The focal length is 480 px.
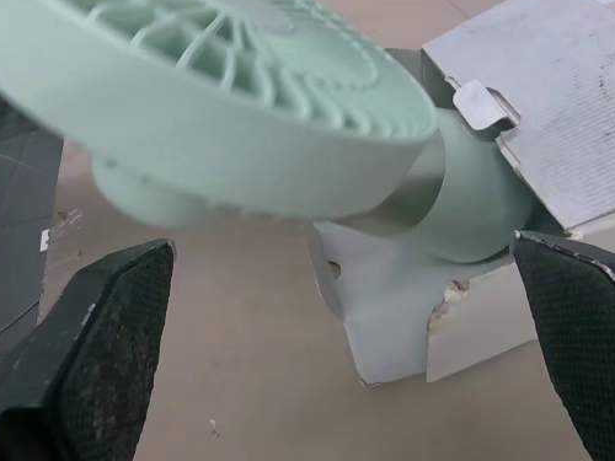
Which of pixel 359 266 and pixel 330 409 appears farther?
pixel 359 266

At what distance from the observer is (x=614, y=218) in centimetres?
16.0

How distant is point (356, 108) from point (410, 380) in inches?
5.98

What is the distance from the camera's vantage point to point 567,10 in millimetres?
219

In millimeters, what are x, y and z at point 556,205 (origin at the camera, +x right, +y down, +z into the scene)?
(86, -9, 166)

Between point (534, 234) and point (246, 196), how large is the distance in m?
0.06

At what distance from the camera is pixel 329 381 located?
228 millimetres

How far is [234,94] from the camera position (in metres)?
0.08

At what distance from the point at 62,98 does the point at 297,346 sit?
0.18 meters

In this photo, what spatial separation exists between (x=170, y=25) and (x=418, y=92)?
9.7 cm

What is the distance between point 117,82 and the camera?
0.08 metres

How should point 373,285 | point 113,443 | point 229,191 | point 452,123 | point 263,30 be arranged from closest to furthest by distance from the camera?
1. point 113,443
2. point 229,191
3. point 263,30
4. point 452,123
5. point 373,285

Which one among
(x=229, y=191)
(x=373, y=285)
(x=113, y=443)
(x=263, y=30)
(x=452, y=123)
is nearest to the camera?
(x=113, y=443)

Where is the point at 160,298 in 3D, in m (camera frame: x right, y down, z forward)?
(-0.028, 0.013, 0.091)

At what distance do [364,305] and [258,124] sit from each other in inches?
6.97

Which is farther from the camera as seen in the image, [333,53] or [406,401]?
[406,401]

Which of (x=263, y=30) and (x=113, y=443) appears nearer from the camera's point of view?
(x=113, y=443)

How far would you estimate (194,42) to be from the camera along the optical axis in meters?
0.08

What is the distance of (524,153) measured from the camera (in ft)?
0.60

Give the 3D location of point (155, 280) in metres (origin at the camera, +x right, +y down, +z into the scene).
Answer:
(-0.028, 0.009, 0.089)

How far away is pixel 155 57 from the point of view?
0.250 feet

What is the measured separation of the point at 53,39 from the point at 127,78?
0.01m

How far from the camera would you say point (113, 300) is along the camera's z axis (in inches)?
2.80
